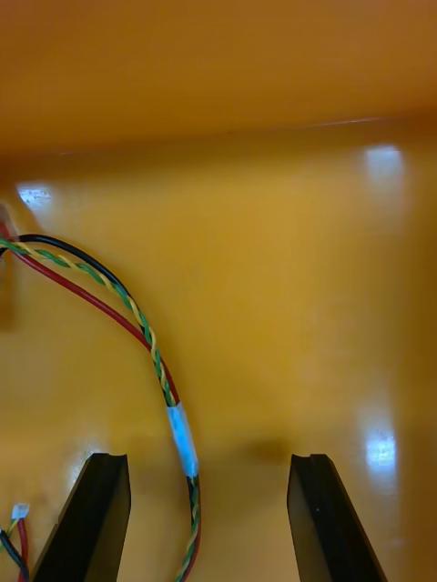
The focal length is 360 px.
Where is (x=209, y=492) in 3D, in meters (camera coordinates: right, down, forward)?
(0.000, 0.064, 0.114)

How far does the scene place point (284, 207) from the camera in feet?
0.31

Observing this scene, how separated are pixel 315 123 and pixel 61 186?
0.07 m

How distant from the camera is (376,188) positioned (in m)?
0.09

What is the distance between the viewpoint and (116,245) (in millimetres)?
95

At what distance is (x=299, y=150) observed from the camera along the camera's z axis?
91mm

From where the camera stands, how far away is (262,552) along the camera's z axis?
0.12 meters

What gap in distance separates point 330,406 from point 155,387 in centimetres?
5.3

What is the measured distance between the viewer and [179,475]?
11.2cm

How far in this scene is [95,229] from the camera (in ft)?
0.31

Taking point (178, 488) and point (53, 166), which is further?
point (178, 488)

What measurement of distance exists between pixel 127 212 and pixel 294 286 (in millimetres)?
49

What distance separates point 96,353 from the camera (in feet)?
0.33

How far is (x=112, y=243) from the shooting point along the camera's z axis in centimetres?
9.5

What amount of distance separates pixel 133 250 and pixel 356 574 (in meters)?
0.09

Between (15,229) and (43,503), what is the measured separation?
0.282ft

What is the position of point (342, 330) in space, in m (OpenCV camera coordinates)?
(0.038, 0.011, 0.102)

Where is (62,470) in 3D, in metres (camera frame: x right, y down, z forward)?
(-0.046, 0.056, 0.110)

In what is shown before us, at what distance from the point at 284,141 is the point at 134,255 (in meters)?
0.05
